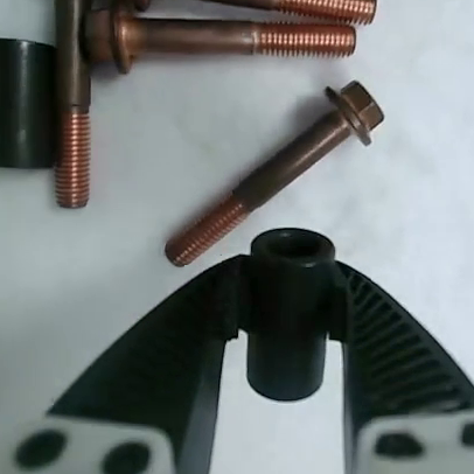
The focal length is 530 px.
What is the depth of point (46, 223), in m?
0.17
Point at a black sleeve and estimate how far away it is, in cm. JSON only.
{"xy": [287, 346], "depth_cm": 12.3}
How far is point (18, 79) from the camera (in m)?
0.15
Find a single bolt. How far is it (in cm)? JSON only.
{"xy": [274, 169], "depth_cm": 15.9}
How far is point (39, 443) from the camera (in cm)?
7.2
